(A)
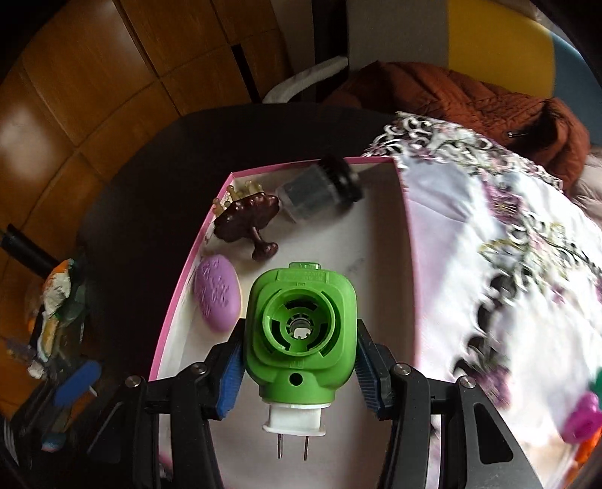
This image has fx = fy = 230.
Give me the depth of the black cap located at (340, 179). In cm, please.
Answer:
17.9 centimetres
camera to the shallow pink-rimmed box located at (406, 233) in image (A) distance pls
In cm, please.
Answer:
15.6 centimetres
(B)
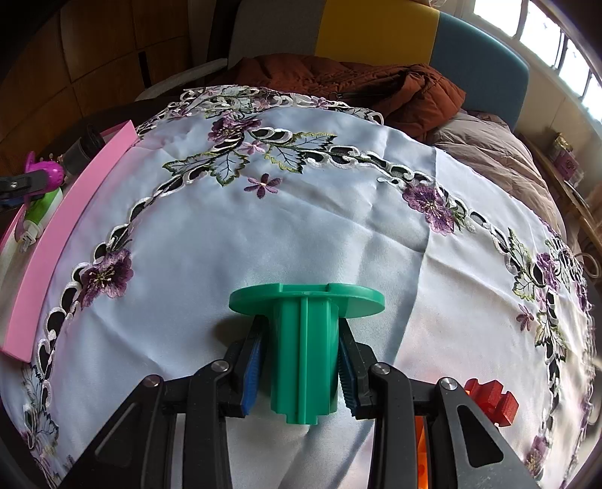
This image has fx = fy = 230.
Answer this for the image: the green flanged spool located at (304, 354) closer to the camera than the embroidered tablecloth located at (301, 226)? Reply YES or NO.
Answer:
YES
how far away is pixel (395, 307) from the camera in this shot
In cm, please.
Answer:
13.2 centimetres
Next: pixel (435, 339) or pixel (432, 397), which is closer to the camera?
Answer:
pixel (432, 397)
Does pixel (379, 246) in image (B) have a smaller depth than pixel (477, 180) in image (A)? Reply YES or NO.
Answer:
YES
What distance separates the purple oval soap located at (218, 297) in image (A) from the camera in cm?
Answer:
16.7 centimetres
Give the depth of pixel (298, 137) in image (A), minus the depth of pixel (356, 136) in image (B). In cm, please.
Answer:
7.5 centimetres
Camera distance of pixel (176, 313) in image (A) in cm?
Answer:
17.9 centimetres
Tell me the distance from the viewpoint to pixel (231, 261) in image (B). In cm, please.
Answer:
13.8 centimetres
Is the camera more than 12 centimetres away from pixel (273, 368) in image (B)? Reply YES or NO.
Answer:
NO
